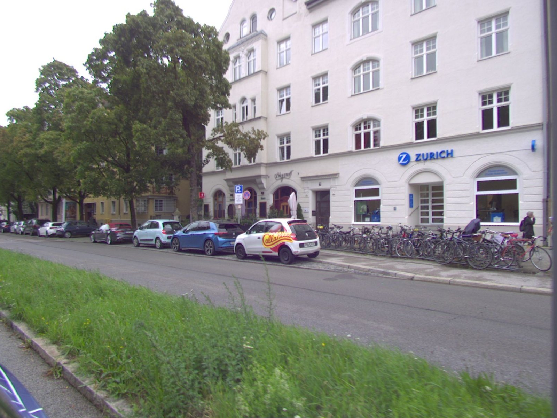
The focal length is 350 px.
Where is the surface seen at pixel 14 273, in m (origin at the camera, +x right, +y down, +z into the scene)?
(-5.55, 1.33, 7.40)

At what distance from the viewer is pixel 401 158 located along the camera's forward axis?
19454 mm

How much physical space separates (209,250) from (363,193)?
43.8 ft

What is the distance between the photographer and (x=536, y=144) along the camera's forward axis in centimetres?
1531

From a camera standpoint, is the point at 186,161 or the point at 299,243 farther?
the point at 186,161

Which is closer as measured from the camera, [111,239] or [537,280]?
[537,280]

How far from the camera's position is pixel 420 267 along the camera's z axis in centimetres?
1032

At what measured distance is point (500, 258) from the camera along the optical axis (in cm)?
966

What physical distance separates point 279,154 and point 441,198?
470 inches

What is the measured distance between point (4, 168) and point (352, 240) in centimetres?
4780

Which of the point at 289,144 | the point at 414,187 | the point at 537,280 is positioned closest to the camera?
the point at 537,280

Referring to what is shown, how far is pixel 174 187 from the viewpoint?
1642 inches

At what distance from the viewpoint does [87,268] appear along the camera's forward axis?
1095 centimetres

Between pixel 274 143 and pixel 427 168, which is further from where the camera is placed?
pixel 274 143

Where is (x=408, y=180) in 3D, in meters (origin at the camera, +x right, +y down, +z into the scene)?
(7.29, -1.54, 19.32)

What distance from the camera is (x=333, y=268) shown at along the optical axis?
1140cm

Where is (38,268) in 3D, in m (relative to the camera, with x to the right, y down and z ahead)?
(-5.18, 1.25, 7.56)

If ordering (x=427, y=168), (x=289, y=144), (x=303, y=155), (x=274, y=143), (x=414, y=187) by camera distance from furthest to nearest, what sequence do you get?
(x=289, y=144)
(x=274, y=143)
(x=303, y=155)
(x=414, y=187)
(x=427, y=168)

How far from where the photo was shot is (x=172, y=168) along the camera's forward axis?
72.4 feet

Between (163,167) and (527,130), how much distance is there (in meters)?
19.7

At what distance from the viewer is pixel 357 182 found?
21573mm

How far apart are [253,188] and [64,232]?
56.9ft

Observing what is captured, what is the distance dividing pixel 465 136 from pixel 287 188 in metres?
12.2
